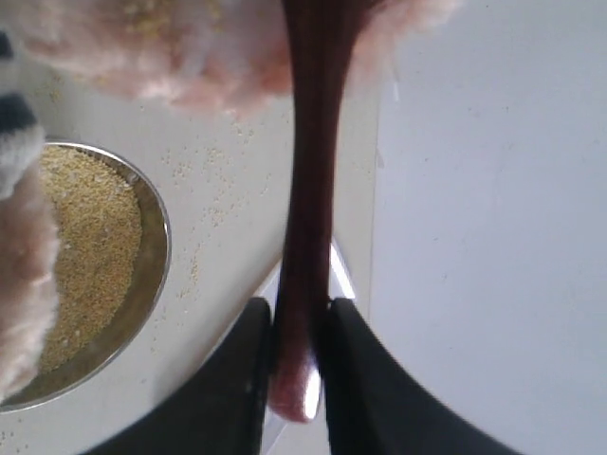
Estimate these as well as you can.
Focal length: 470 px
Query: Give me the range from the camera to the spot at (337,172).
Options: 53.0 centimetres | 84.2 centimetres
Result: 53.0 centimetres
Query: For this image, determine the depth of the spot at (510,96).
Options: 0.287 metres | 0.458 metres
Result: 0.458 metres
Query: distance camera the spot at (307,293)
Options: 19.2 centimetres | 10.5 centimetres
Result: 10.5 centimetres
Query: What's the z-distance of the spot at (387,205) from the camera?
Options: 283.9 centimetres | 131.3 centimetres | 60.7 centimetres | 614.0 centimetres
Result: 60.7 centimetres
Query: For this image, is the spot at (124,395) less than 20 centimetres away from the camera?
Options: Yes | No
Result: No
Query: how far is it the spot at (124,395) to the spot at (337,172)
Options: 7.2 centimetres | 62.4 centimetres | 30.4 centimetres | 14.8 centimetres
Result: 30.4 centimetres
